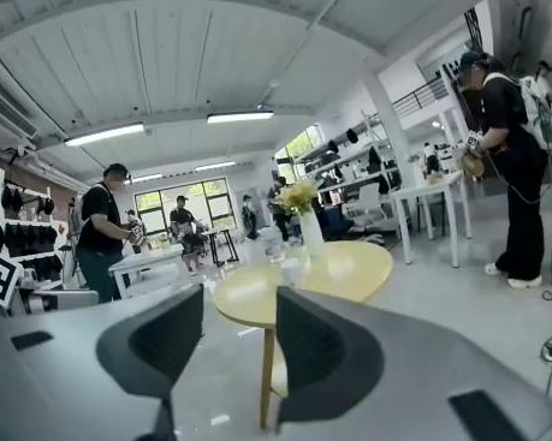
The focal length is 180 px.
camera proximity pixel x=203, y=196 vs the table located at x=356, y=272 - the table located at x=356, y=272
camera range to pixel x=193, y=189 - 4.50 m
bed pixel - no bed in view
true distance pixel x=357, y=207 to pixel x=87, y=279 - 3.52 m
